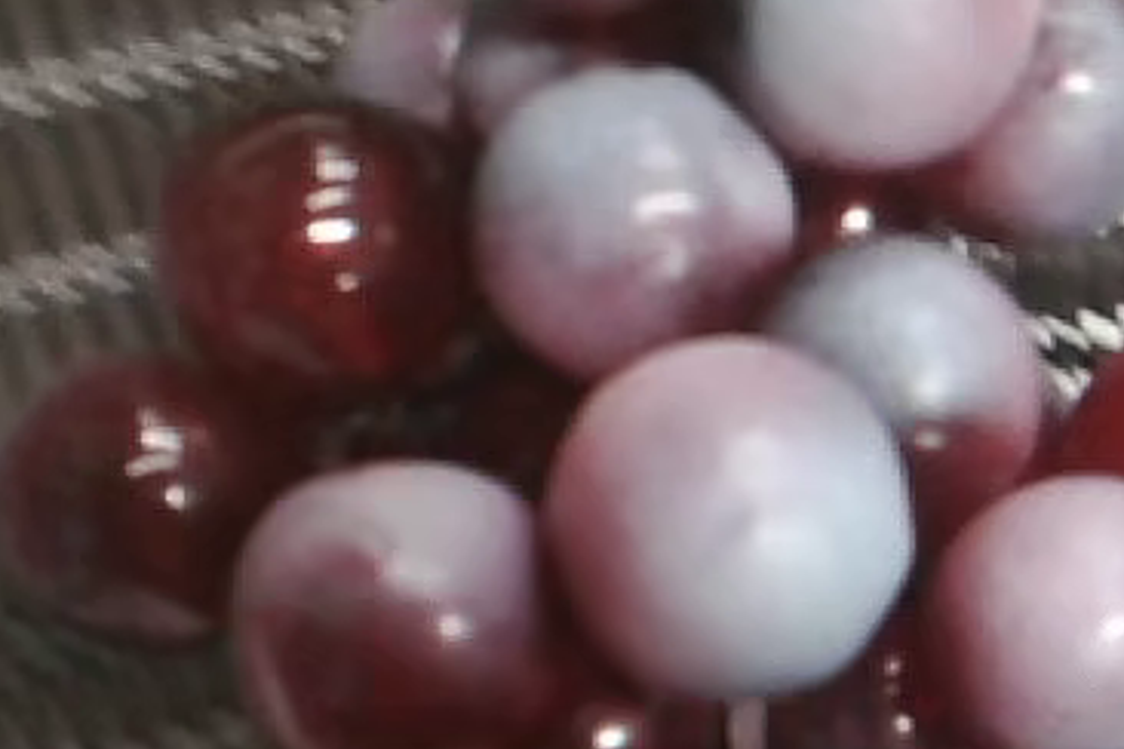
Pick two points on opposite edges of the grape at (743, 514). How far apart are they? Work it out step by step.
Real span ≈ 1.9 cm
Endpoints: (563, 580), (898, 459)
Apparent span = √((898 − 563)² + (580 − 459)²) = 356 px
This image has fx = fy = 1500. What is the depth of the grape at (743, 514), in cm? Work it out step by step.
Depth = focal length × real span ÷ apparent span = 1500 × 1.9 ÷ 356 = 8.0 cm
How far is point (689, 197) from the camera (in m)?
0.085
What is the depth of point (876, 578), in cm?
7.9
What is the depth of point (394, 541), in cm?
7.8
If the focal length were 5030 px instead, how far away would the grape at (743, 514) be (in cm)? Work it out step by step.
Depth = focal length × real span ÷ apparent span = 5030 × 1.9 ÷ 356 = 26.8 cm
